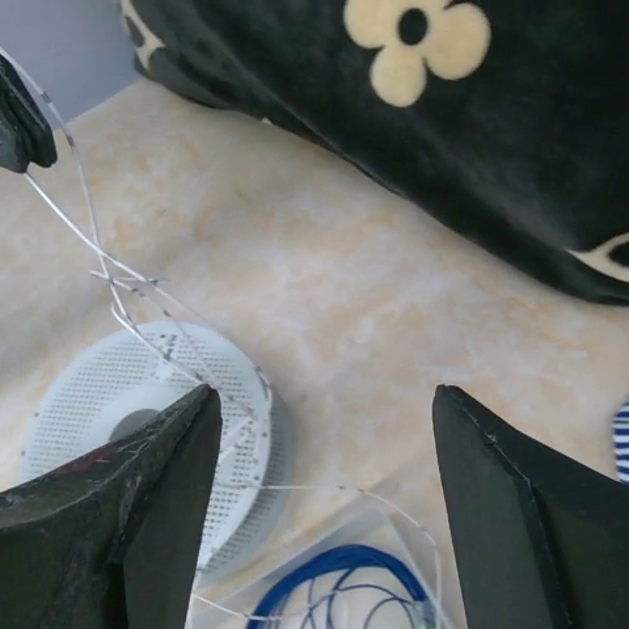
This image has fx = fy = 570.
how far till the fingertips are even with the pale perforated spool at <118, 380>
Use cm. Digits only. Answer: 16.7
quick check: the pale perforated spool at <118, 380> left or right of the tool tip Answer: left
